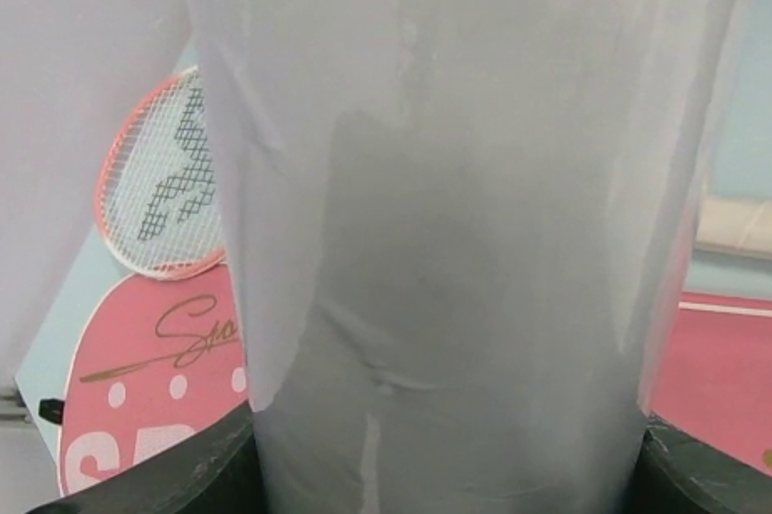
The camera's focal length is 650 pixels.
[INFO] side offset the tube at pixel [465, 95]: right: 0.3 centimeters
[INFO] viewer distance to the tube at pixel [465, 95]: 6.0 centimeters
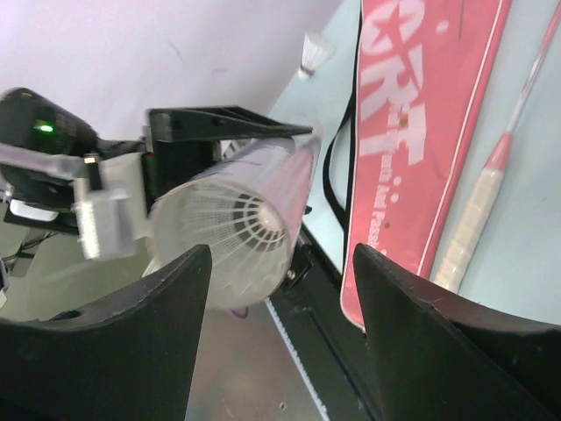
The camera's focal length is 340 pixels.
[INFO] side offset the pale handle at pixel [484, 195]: right: 22.1 centimeters
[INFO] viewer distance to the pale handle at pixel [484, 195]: 37.3 centimeters
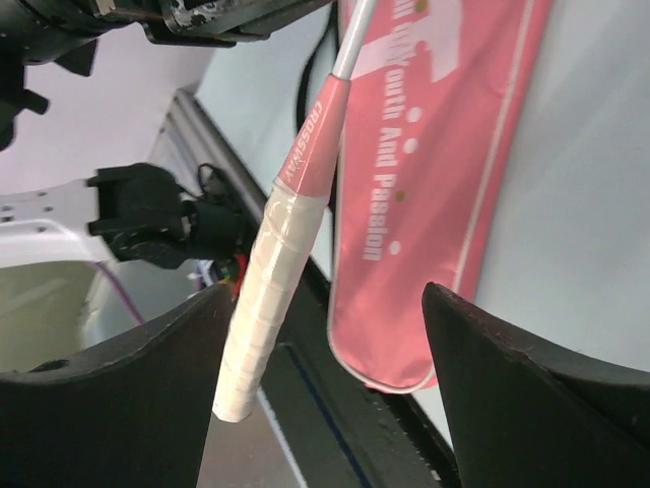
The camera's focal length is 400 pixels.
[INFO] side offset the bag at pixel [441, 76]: right: 8.2 centimeters
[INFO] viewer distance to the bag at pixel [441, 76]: 28.4 centimeters
